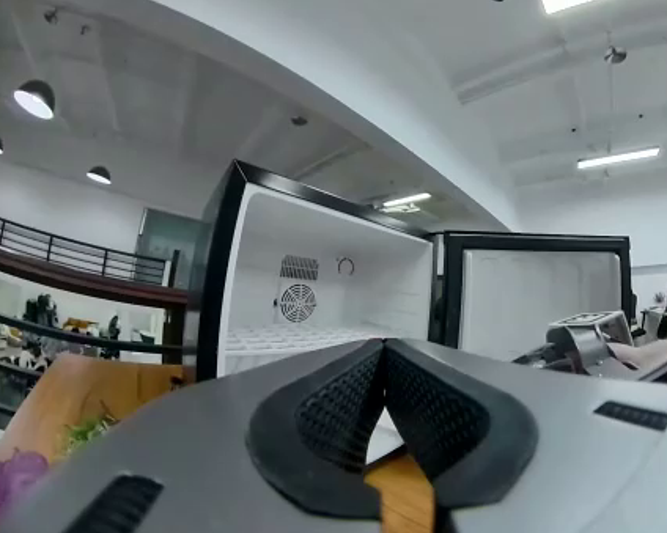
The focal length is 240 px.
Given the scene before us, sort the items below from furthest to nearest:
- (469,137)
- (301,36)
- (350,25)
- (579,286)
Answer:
(469,137) → (350,25) → (301,36) → (579,286)

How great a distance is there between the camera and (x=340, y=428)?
0.08m

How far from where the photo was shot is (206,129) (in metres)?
3.04

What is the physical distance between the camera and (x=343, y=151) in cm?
332.8

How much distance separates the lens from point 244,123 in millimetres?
2871

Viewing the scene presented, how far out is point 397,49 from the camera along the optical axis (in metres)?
1.56

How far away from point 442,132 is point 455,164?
362mm

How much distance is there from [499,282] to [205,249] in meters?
0.48

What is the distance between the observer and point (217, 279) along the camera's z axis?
0.813ft

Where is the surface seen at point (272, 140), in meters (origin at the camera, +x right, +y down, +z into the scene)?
(-0.958, -1.814, 3.230)

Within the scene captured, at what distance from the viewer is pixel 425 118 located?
179.3cm

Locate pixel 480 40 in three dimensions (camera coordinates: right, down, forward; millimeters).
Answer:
(1422, -2322, 1447)

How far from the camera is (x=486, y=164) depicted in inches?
104.53

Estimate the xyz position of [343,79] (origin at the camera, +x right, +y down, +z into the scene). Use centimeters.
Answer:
(1.7, -119.6, 125.0)

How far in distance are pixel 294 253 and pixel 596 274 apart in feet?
2.08

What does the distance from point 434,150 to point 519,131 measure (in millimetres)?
2021

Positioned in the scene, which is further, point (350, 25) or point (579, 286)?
point (350, 25)

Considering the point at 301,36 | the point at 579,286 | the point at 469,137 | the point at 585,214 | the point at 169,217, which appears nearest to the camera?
the point at 579,286

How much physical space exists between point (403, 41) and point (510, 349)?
2650 mm

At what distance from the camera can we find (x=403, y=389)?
0.315ft

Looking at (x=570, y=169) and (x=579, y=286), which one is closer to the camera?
(x=579, y=286)

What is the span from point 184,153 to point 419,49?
4.03 metres

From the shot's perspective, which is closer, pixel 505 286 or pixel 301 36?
pixel 505 286
